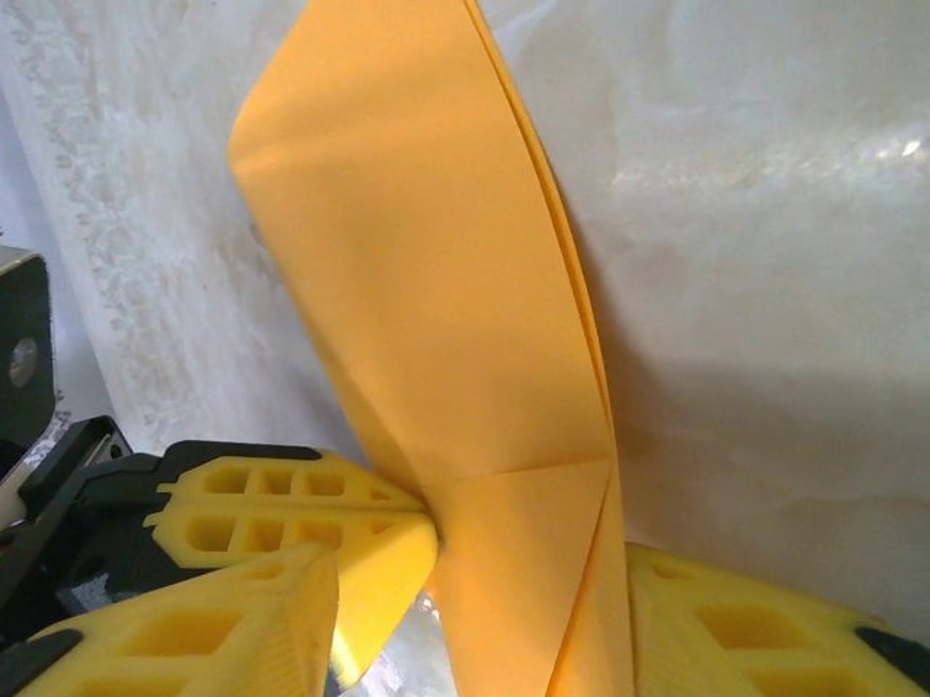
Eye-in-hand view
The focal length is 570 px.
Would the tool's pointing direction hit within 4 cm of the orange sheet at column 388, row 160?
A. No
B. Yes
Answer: A.
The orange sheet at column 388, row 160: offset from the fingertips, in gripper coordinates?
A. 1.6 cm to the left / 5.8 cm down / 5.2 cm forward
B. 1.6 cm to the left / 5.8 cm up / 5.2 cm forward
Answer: B.
